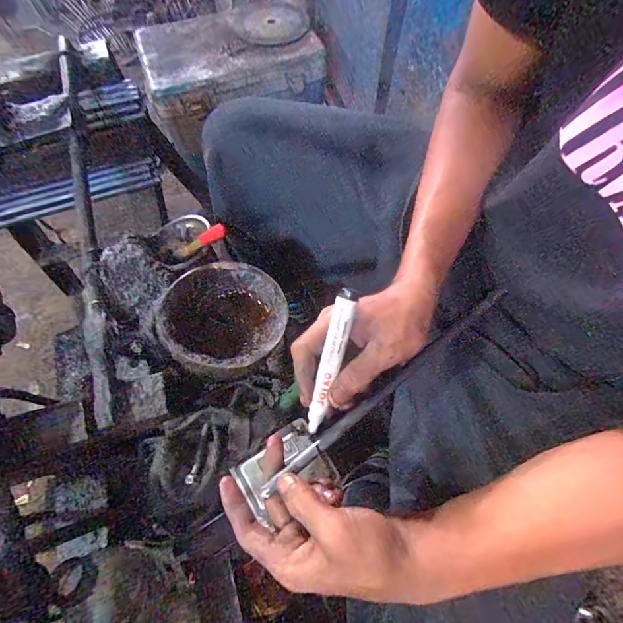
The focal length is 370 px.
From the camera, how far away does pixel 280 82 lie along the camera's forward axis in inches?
39.48

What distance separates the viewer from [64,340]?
1.524 feet

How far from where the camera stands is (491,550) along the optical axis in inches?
10.07

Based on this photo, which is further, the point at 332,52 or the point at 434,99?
the point at 332,52

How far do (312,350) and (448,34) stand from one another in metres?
0.734

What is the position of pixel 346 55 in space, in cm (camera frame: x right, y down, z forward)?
(9.8, -70.9, 102.1)

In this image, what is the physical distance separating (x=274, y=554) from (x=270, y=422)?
0.126 m

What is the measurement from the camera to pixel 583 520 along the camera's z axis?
0.254 meters

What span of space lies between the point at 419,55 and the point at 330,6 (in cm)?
41.1

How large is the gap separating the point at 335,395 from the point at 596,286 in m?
0.243

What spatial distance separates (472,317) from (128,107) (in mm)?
535

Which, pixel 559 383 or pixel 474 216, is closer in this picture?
pixel 559 383

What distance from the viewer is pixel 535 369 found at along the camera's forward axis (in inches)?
12.98

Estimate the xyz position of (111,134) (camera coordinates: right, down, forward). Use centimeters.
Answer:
(-27.6, -24.4, 50.7)

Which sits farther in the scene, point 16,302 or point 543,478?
point 16,302

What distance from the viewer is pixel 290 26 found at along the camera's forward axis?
1.020 m

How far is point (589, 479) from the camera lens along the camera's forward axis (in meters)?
0.265

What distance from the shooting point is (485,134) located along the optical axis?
0.335m

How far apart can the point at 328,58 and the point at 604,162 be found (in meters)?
1.011

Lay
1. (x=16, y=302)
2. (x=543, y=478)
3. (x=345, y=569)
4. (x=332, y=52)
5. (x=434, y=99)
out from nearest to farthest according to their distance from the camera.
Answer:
(x=345, y=569)
(x=543, y=478)
(x=434, y=99)
(x=332, y=52)
(x=16, y=302)

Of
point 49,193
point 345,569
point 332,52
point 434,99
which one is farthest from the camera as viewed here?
point 332,52

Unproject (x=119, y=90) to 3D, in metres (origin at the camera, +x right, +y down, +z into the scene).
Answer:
(-0.267, -0.308, 0.512)

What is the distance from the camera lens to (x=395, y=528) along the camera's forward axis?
26.4cm
